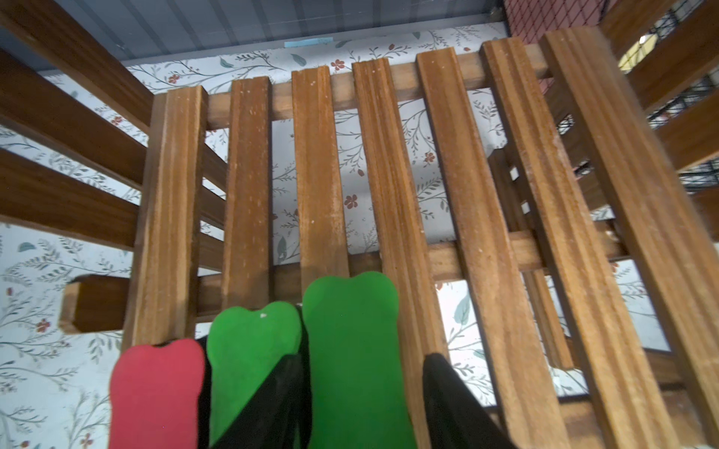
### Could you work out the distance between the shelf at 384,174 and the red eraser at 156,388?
12.8 centimetres.

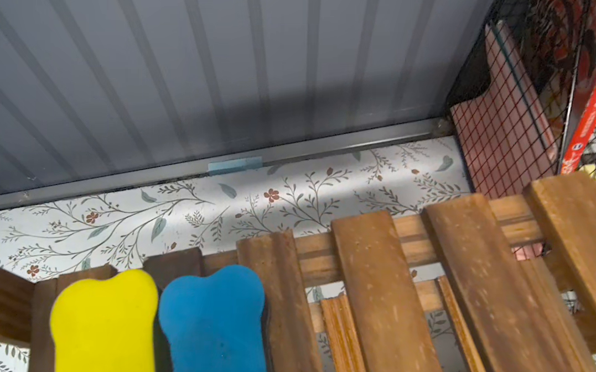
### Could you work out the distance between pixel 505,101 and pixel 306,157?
21.7 centimetres.

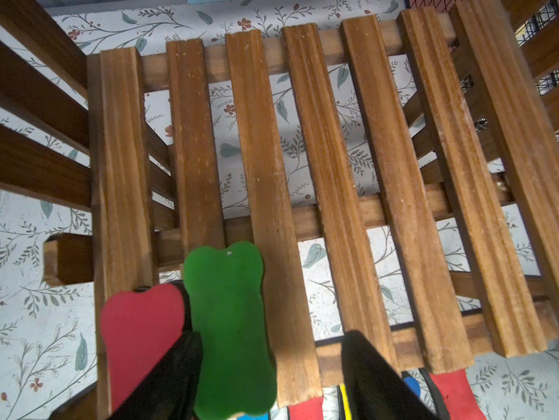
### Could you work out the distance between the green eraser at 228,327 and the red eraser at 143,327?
3.8 centimetres.

